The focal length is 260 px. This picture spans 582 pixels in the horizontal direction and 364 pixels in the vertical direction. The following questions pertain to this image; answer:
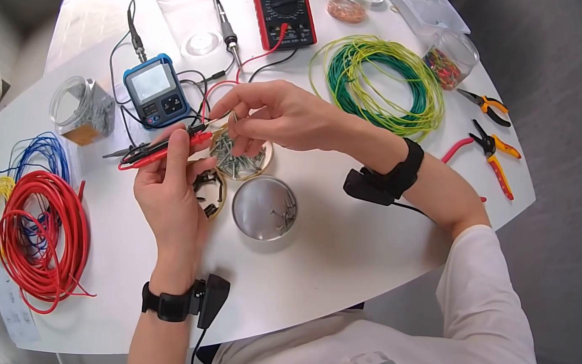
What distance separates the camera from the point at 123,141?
0.340 metres

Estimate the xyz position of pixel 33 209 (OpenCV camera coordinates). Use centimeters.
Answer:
(-45.5, 4.3, 29.0)

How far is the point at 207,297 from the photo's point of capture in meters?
0.259

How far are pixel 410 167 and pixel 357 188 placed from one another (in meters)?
0.072

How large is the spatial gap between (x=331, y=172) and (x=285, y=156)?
6.7 centimetres

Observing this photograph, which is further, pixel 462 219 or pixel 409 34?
pixel 409 34

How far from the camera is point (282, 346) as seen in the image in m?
0.352

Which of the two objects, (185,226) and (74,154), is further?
(74,154)

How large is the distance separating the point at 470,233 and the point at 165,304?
0.354m

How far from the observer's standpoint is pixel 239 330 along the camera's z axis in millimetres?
303

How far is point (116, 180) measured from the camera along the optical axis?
0.329 meters

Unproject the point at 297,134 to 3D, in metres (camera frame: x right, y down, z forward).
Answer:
(0.006, -0.044, 0.238)

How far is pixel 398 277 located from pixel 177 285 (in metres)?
0.292

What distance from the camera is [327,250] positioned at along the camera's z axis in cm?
33.5

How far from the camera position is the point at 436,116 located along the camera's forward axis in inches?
15.22

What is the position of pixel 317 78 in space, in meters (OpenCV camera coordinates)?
(0.044, -0.162, 0.386)

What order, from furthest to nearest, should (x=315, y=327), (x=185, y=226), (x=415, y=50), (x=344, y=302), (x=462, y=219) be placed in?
(x=415, y=50)
(x=315, y=327)
(x=344, y=302)
(x=462, y=219)
(x=185, y=226)

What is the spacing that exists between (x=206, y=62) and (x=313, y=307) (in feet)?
1.335

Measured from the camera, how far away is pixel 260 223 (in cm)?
33.3

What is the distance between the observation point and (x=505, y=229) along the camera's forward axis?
371 millimetres

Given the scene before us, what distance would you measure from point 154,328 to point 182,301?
49mm

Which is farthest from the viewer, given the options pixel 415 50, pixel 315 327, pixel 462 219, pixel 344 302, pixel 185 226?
pixel 415 50

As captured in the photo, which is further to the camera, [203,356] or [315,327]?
[203,356]
